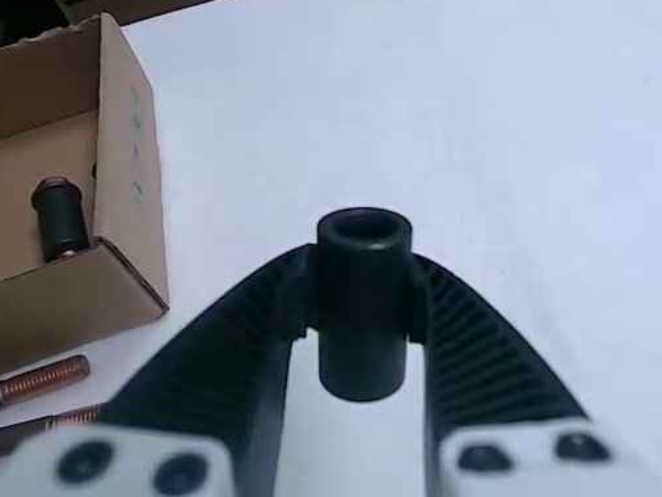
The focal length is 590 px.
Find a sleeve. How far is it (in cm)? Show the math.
Pixel: (365, 320)
Edges: (364, 402), (370, 208)
Apparent span = √((370 − 364)² + (402 − 208)²) = 194 px
Physical span ≈ 4.2 cm
Depth = focal length × physical span ÷ apparent span = 590 × 4.2 ÷ 194 = 12.8 cm
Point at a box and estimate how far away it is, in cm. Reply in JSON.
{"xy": [116, 148], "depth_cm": 22.3}
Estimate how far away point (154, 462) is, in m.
0.07
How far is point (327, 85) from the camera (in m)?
0.29
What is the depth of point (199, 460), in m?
0.07
